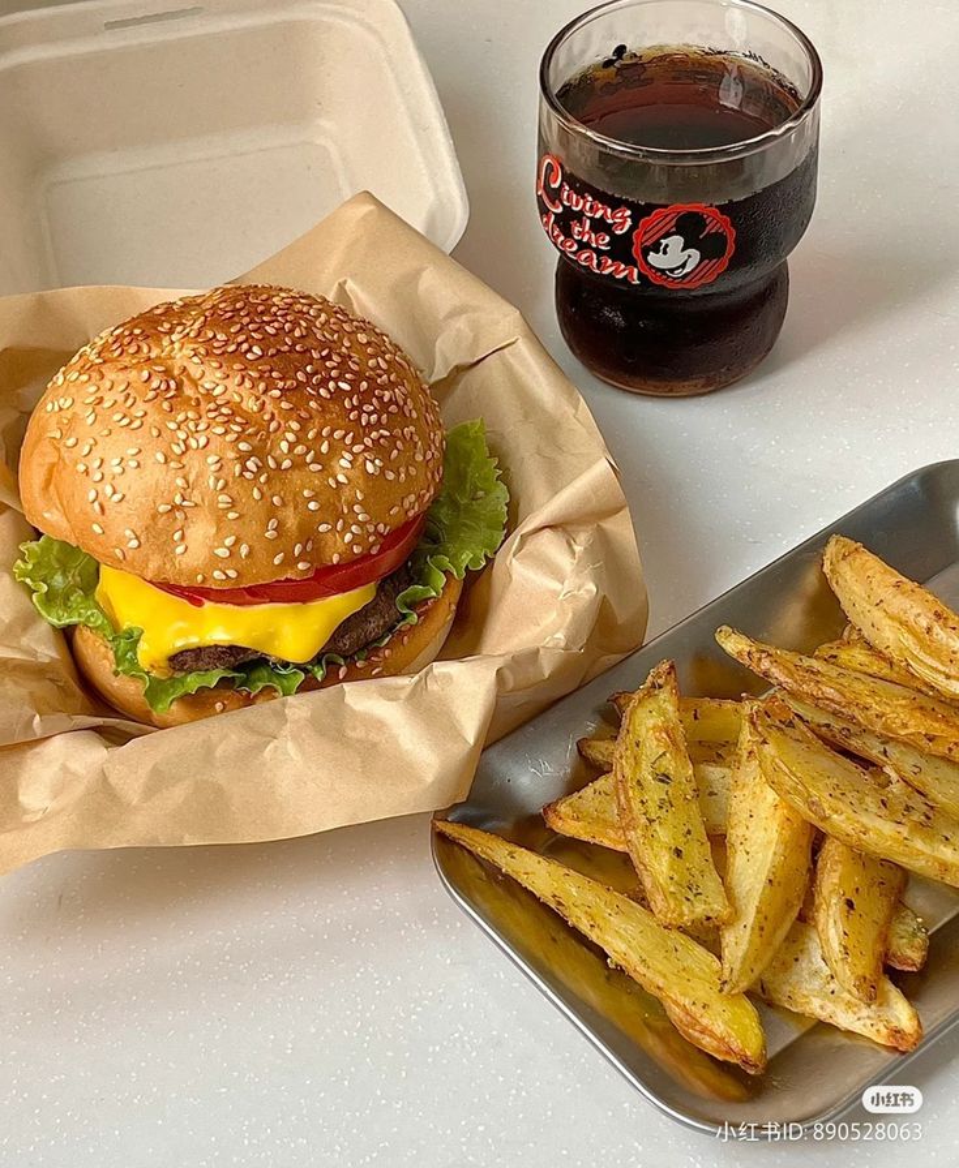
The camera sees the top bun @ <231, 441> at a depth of 22.0 inches.
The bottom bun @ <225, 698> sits 22.7 inches from the camera.
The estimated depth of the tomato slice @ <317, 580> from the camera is 22.5 inches.
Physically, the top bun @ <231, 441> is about 4.2 inches in length.
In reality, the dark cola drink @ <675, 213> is 3.0 inches wide.
